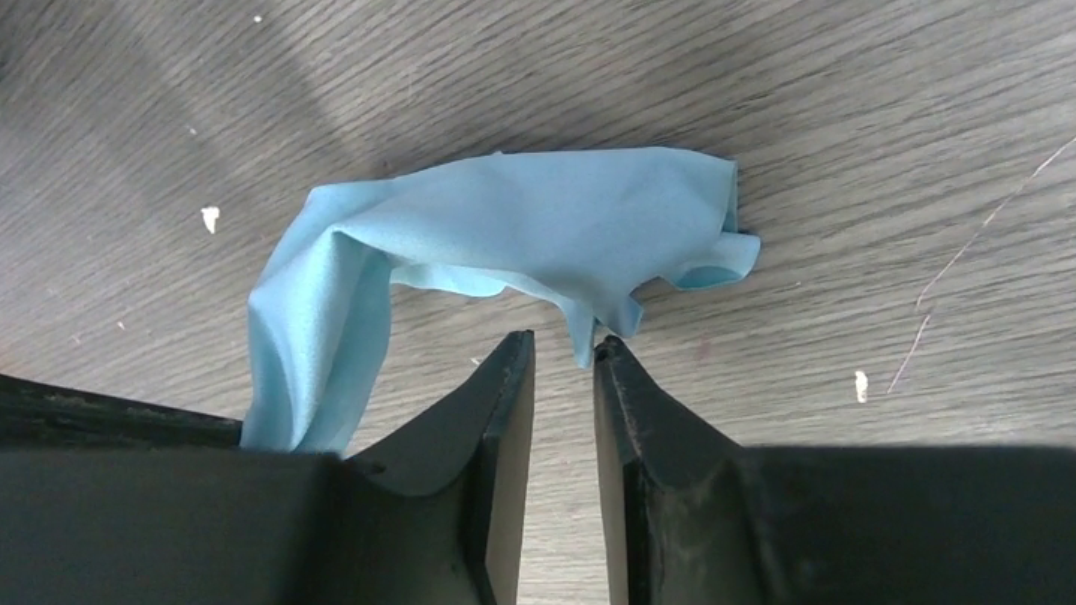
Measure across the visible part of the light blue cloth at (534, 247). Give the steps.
True size: about 10.1 cm
Endpoints: (250, 347), (735, 177)
Size in the image = sqrt((735 - 250)^2 + (347 - 177)^2) = 514 px
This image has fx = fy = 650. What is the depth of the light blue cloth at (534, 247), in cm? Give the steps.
Distance from the camera = focal length * true size / size in the image = 650 * 10.1 / 514 = 12.8 cm
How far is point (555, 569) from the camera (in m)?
0.211
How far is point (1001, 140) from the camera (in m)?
0.110
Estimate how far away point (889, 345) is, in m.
0.135
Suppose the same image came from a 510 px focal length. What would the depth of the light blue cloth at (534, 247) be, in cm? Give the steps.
Distance from the camera = focal length * true size / size in the image = 510 * 10.1 / 514 = 10.0 cm
